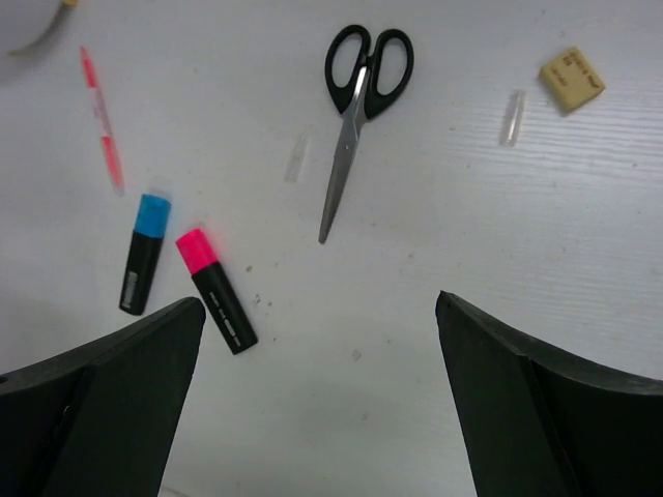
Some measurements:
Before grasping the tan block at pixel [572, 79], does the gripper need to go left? No
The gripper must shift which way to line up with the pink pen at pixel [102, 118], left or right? Left
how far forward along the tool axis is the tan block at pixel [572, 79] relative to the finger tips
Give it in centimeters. 15.4cm
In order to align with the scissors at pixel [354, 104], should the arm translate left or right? Right
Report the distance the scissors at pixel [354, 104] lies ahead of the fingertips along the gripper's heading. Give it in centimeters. 18.8cm
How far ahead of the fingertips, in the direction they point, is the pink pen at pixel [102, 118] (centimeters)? 24.8cm
